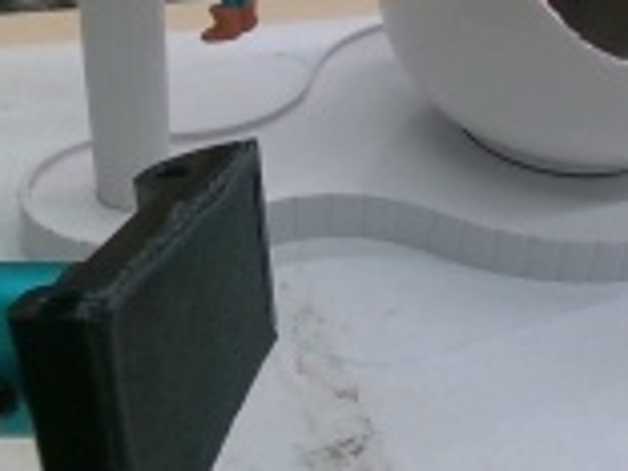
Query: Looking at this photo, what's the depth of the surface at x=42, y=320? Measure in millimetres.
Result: 73
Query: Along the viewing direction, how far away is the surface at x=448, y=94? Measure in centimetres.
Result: 26.6
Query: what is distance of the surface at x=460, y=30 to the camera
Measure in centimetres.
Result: 24.4
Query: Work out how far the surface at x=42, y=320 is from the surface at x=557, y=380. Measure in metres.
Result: 0.177
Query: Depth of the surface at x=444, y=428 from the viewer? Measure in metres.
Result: 0.213
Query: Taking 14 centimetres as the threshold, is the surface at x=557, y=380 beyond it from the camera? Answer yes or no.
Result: yes
